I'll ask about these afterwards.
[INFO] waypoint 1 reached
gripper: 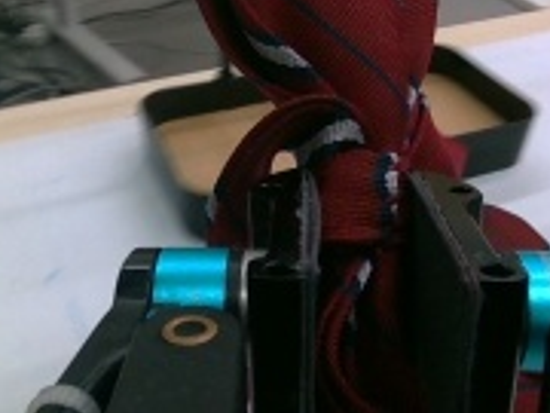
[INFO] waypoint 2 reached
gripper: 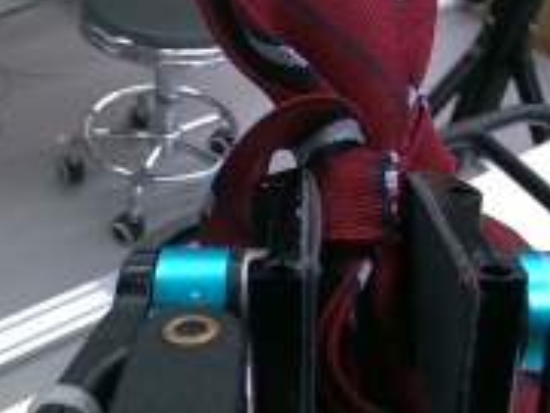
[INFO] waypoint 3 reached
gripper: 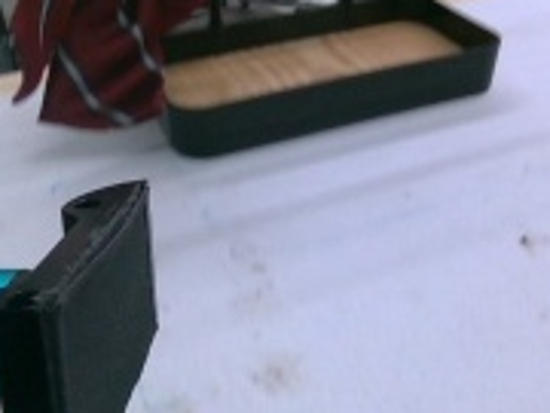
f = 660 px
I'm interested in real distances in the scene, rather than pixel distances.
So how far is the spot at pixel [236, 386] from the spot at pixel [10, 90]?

10.9 inches

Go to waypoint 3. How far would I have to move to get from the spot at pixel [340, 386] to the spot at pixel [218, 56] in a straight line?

9.8 inches

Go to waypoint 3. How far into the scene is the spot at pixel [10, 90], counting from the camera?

16.3 inches

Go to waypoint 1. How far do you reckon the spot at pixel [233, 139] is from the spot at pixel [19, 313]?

5.6 inches

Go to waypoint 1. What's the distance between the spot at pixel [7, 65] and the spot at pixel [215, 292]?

71.7 inches

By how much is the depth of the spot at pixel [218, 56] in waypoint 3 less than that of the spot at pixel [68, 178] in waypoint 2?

38.4 inches

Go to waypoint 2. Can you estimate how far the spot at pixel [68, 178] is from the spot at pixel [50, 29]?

27.0 inches

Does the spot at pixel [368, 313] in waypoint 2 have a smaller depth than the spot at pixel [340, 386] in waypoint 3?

yes

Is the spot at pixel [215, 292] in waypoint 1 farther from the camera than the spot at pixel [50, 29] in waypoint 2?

no

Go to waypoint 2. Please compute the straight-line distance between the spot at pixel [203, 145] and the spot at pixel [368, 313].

53.5 inches

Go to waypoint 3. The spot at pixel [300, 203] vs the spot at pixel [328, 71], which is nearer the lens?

the spot at pixel [300, 203]

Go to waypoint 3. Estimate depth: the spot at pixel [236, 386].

8.8 inches

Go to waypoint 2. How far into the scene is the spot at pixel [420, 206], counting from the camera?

3.8 inches

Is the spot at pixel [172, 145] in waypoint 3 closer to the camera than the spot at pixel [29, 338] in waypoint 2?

yes

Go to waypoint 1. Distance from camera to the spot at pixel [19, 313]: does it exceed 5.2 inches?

yes

